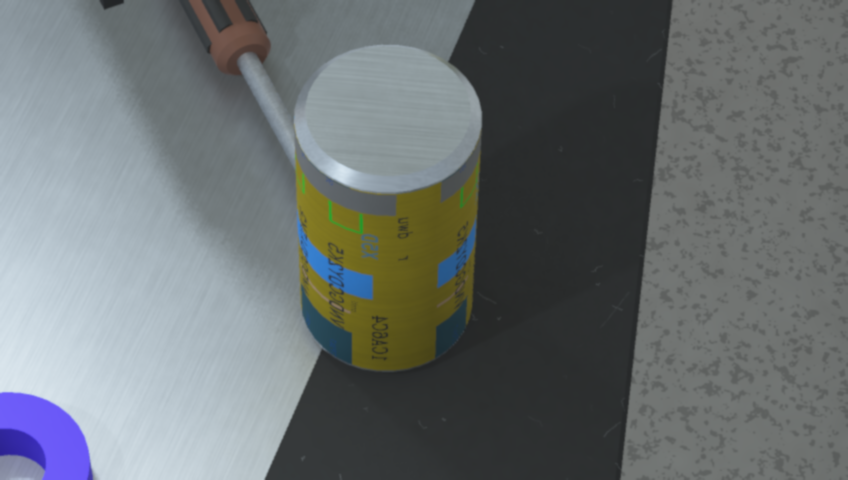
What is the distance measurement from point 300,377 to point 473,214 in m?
0.101

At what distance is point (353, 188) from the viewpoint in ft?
3.071

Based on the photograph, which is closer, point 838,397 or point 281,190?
point 281,190

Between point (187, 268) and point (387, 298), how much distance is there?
0.107 metres

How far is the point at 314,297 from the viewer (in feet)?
3.315

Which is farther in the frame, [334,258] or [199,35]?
[199,35]

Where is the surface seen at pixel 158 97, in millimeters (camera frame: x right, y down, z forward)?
(-108, -58, 1107)

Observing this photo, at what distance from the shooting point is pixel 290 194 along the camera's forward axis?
3.543ft

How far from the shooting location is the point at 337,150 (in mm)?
939

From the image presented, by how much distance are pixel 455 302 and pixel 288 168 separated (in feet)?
0.373

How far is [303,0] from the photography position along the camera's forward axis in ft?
3.737

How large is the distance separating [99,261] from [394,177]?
0.174 metres

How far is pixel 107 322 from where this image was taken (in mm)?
1043

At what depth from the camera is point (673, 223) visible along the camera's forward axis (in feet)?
6.925

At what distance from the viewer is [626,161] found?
1.093 m

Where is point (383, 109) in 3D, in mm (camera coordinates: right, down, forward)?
(-14, -46, 950)
